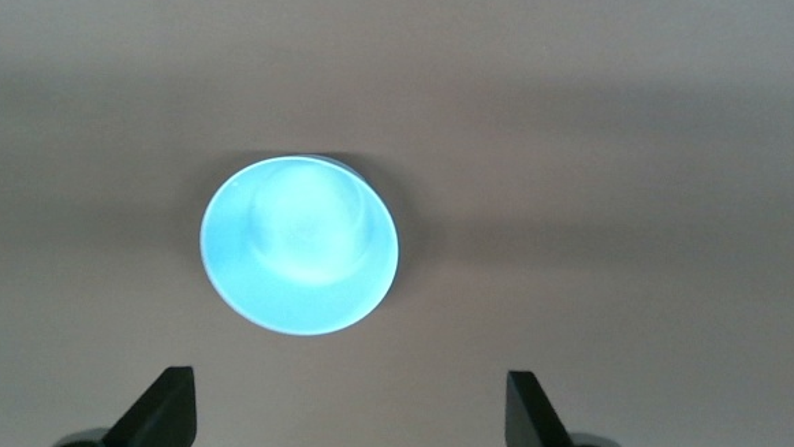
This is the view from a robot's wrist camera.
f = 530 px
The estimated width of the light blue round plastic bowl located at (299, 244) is 120 mm.
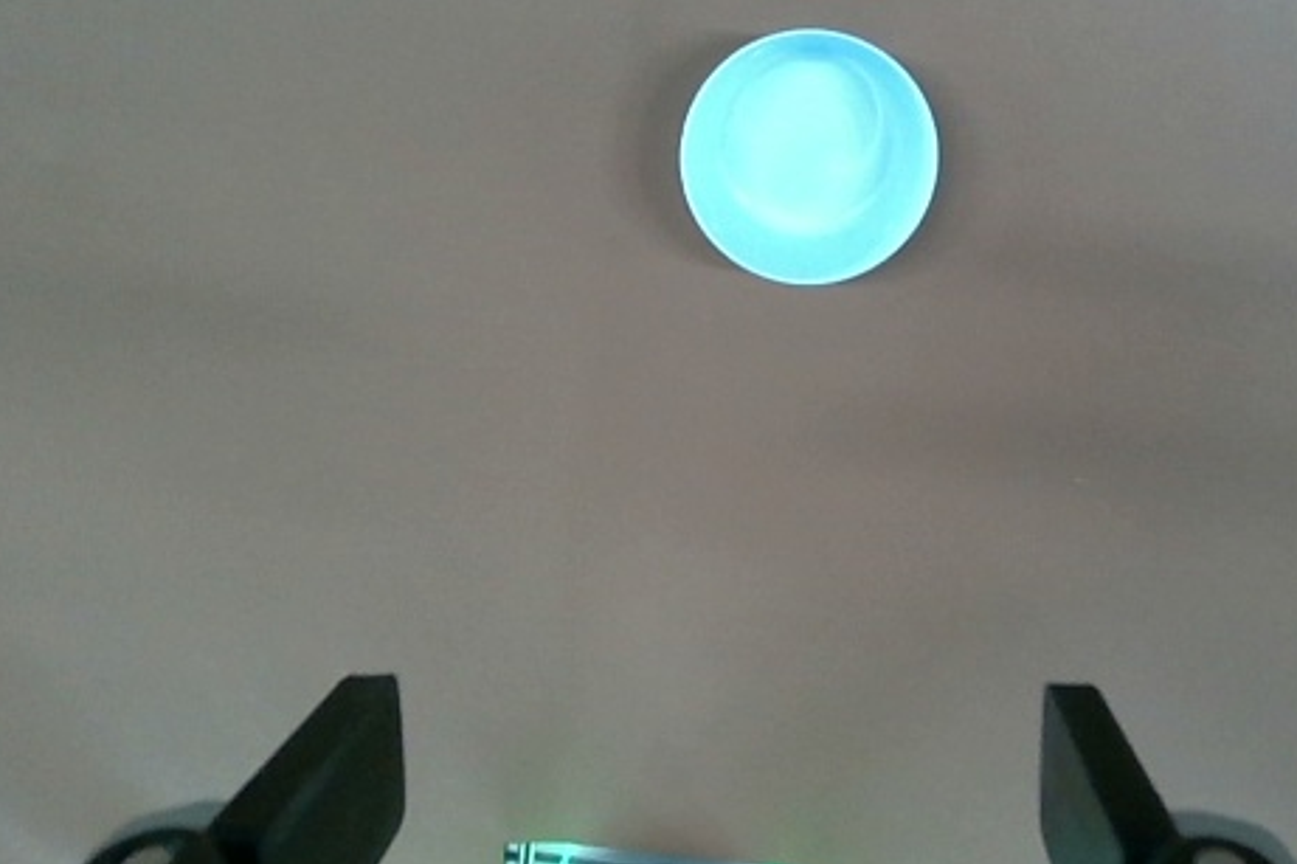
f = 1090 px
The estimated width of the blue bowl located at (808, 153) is 122 mm.
